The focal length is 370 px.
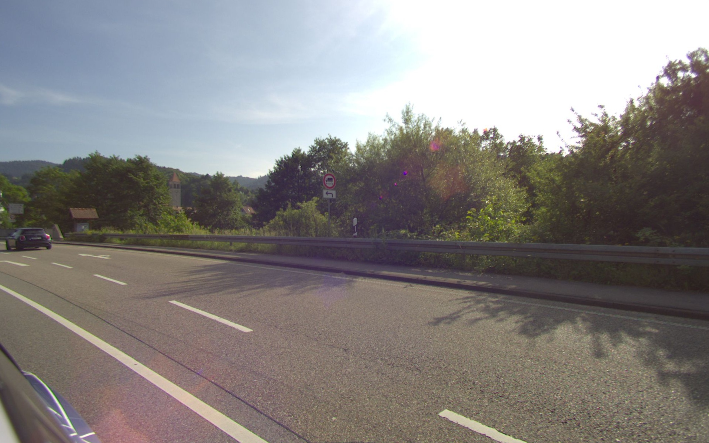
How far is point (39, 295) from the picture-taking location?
810 centimetres

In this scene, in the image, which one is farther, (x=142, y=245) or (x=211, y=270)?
(x=142, y=245)

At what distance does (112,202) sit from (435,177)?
156 ft

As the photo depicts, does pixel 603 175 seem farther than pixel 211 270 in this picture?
No

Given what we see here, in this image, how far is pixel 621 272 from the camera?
274 inches

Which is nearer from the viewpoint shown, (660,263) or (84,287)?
(660,263)

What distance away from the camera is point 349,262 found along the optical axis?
11.7 meters

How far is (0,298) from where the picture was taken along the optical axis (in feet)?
26.0

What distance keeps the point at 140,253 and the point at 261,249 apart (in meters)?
8.15

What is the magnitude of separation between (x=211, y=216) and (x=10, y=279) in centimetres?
3156

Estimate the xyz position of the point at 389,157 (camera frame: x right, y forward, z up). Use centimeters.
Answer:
(157, 1430, 238)

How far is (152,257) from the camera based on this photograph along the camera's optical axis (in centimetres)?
1709

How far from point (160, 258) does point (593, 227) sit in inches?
635

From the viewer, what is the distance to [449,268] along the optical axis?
31.9 feet

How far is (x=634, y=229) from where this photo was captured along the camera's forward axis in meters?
8.12

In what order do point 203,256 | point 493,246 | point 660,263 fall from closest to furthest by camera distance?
point 660,263 < point 493,246 < point 203,256

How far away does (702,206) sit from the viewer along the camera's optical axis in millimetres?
7897

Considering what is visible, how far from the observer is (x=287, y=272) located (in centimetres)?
1066

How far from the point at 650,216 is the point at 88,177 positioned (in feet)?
192

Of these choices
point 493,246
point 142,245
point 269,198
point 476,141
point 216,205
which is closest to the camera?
point 493,246

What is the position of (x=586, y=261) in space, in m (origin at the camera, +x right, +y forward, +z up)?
(4.79, 7.42, -0.80)

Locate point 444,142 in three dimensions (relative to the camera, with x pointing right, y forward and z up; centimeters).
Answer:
(368, 1415, 289)

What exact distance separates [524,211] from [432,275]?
7.98 metres
